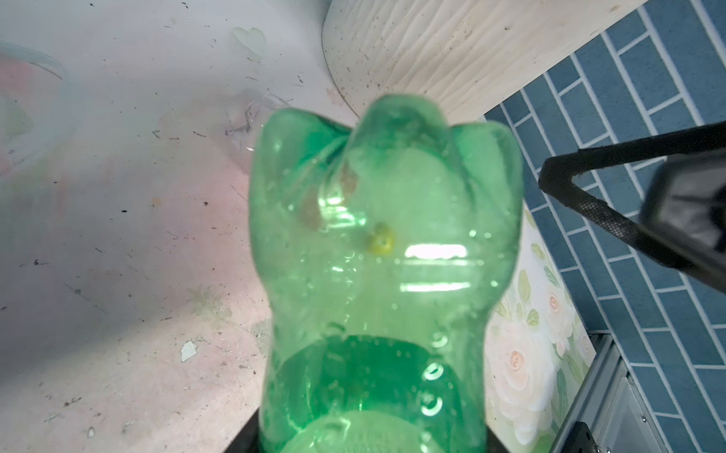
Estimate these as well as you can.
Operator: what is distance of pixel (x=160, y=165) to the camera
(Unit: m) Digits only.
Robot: 0.23
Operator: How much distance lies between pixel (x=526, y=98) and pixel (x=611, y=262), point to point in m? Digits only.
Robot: 0.31
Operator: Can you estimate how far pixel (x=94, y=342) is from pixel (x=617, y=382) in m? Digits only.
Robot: 0.72
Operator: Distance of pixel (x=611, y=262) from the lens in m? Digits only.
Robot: 0.51
